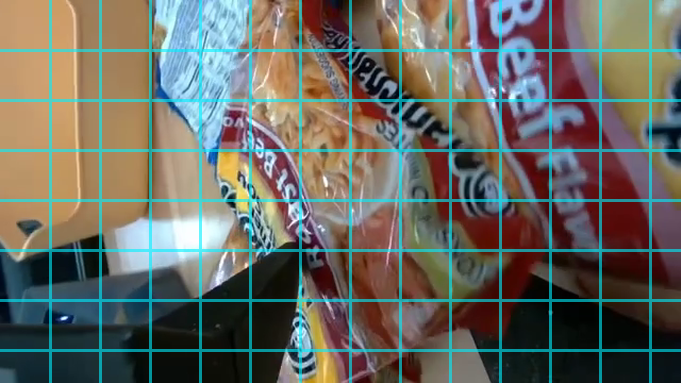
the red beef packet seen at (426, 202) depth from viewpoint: 0.08 meters
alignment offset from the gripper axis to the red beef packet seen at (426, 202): Right by 0.01 meters, up by 0.03 meters
